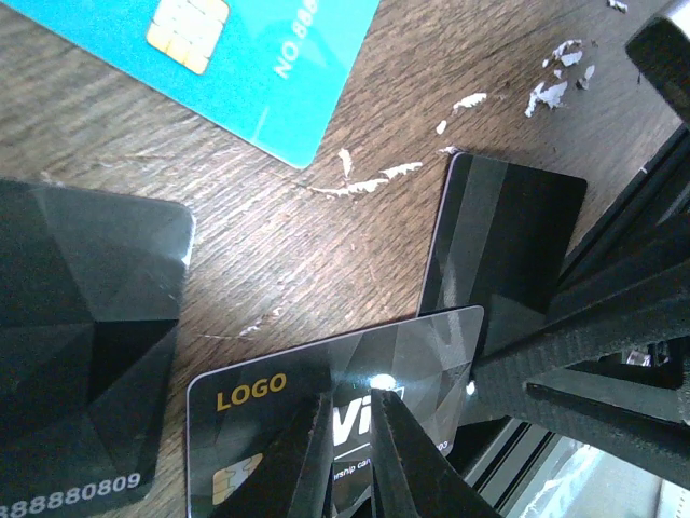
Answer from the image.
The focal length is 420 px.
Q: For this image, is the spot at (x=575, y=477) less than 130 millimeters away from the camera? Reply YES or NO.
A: NO.
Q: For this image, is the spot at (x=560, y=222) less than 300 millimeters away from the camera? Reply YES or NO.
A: YES.
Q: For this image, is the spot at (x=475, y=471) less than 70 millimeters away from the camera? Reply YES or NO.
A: NO.
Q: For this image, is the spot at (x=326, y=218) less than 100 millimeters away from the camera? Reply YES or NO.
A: YES.
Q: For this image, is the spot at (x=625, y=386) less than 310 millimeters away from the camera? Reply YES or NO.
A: YES.
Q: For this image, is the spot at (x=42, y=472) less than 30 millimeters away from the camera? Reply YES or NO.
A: NO.
